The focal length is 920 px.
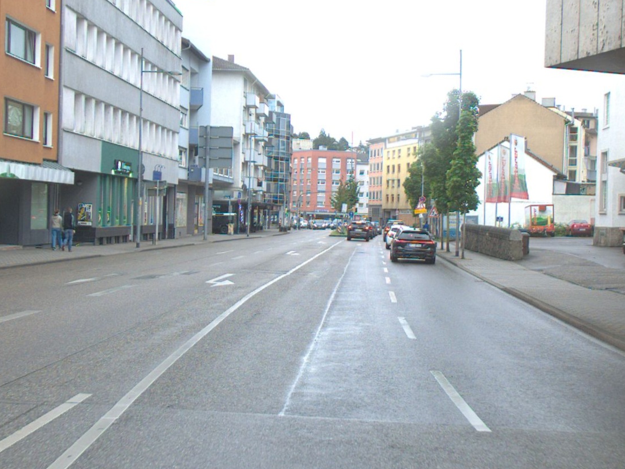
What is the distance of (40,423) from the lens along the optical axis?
700 cm

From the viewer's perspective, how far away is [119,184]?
1995 inches

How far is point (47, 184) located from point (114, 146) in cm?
1115

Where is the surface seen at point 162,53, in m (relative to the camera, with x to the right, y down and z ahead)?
(-9.50, -10.88, 57.84)

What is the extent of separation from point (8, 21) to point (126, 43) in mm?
16751

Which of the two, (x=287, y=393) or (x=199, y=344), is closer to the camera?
(x=287, y=393)

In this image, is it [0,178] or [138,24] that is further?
[138,24]

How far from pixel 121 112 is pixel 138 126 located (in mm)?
4597

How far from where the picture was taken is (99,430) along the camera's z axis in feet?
22.6

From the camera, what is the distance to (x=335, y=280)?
25.9 metres

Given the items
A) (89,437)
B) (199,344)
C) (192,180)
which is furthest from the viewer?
(192,180)

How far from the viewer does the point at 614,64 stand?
17884 mm

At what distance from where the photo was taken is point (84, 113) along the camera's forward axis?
4318 centimetres

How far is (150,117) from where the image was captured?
55.5 metres

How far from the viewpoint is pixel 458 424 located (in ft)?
25.1

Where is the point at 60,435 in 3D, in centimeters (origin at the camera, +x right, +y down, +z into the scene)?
(-182, 138, 666)

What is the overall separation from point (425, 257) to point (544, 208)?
143 feet

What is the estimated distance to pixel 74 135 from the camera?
41.6 m

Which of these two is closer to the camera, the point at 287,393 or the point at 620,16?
the point at 287,393

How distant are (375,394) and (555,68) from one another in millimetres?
11603

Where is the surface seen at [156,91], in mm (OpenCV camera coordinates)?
(-9888, -8656, 58193)

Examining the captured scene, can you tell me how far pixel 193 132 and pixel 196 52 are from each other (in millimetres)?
5665

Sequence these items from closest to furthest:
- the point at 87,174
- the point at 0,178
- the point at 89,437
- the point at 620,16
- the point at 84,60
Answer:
the point at 89,437 < the point at 620,16 < the point at 0,178 < the point at 84,60 < the point at 87,174
